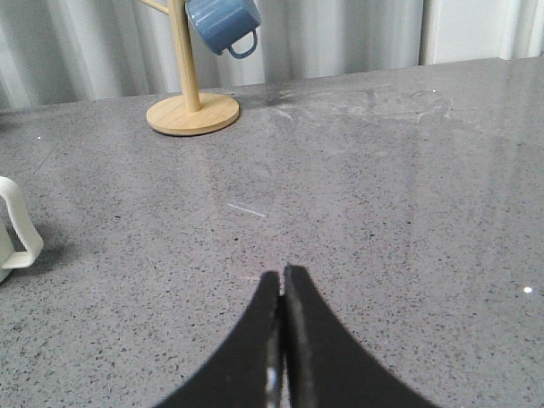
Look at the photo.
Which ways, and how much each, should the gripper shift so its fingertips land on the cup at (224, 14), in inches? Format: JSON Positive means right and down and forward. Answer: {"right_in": -2.6, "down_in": -3.0, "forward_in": 17.3}
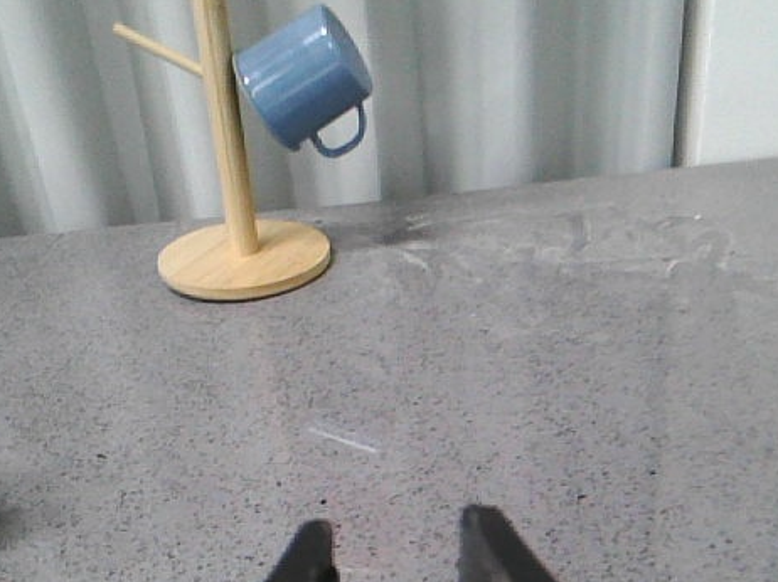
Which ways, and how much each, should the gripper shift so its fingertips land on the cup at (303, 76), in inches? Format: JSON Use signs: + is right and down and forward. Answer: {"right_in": -2.2, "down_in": -2.0, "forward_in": 17.2}
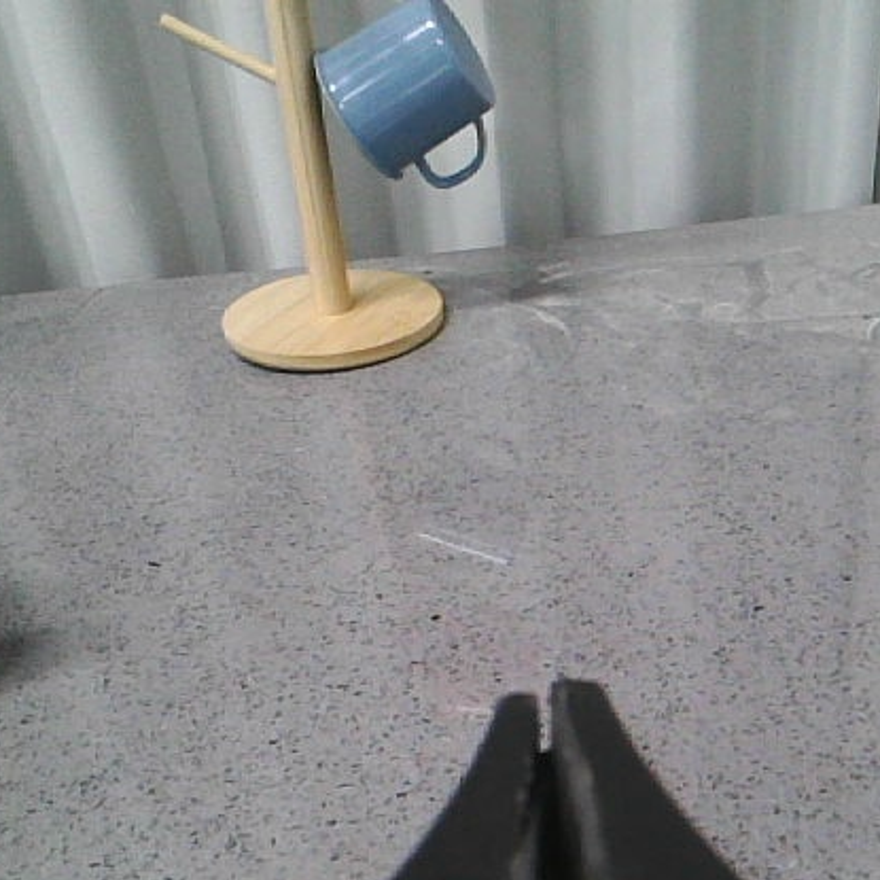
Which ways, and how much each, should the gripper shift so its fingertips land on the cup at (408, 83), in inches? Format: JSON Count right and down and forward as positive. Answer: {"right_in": -2.5, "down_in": -3.0, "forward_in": 17.2}
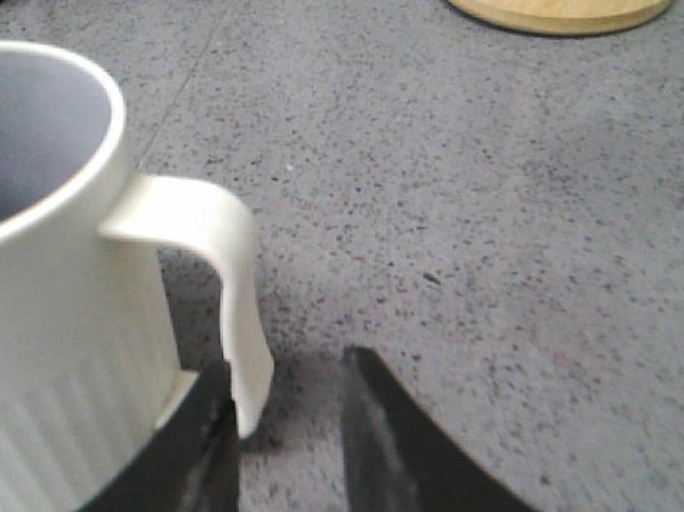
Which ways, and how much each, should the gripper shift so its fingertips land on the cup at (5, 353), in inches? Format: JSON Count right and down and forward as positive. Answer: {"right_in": -1.9, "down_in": -0.3, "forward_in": 0.3}
